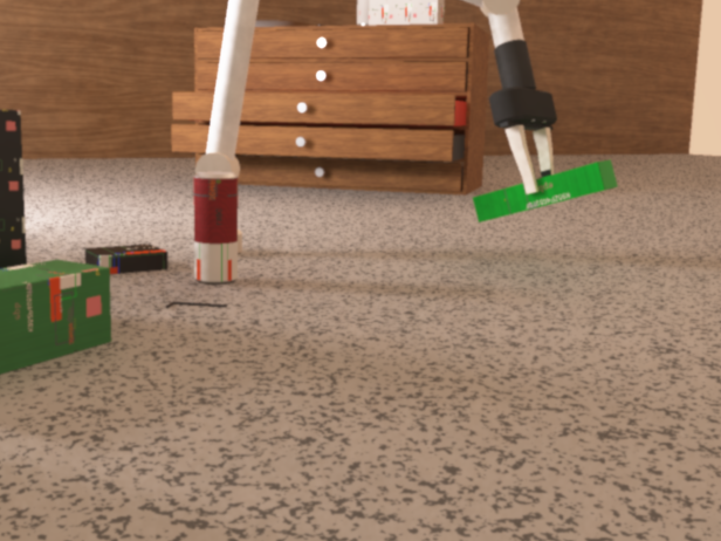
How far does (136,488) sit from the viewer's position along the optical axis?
454mm

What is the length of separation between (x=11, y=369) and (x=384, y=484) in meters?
0.34

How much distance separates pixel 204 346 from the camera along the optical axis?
0.73 meters

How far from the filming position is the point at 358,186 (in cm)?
228.1

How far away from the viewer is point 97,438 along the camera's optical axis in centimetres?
52.1

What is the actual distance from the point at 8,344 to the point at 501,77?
0.79m

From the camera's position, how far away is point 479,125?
7.758ft

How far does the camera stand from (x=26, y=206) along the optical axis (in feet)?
5.70

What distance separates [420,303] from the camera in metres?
0.92

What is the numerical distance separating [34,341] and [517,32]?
2.632 ft

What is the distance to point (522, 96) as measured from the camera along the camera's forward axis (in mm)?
1126

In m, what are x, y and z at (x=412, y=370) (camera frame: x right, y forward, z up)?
(0.043, 0.682, -0.082)

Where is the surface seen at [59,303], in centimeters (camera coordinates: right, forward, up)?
(-25.2, 67.9, -2.8)

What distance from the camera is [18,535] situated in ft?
1.31

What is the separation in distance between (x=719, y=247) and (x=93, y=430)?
1165 mm

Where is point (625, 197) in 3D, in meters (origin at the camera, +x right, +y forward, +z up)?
(0.717, 2.261, 0.198)
